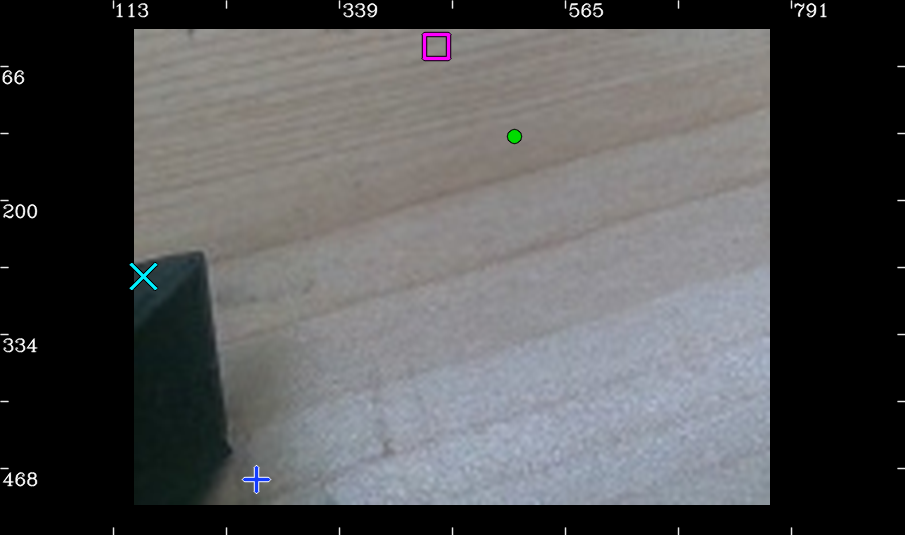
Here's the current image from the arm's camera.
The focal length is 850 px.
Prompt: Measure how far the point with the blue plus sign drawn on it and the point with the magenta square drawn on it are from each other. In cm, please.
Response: About 6.6 centimeters.

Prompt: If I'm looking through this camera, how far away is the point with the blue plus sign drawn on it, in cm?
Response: The depth is 10.4 centimeters.

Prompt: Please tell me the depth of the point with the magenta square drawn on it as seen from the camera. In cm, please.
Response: I'd estimate 12.7 centimeters.

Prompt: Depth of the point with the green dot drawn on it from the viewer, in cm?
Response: Somewhere near 11.9 centimeters.

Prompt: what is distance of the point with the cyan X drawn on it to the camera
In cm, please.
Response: Roughly 8.4 centimeters from the viewpoint.

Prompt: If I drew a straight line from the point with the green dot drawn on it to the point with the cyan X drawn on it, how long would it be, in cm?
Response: ~5.6 centimeters

